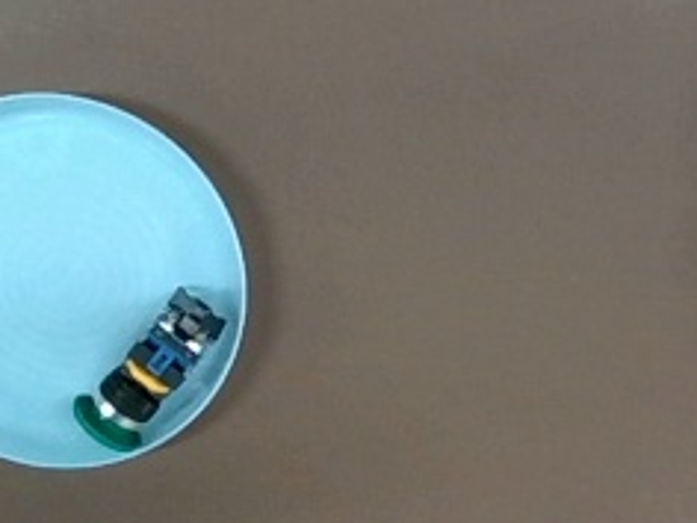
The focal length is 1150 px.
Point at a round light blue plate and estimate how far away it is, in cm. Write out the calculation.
Location: (39, 228)
Endpoints: (53, 96), (53, 465)
Size in pixels = 465 - 96 = 369 px
Actual size ≈ 18.3 cm
Distance from the camera = focal length · actual size / size in pixels = 1150 · 18.3 / 369 = 57.0 cm
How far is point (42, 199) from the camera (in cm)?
56.0
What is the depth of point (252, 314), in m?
0.575
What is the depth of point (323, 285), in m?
0.573
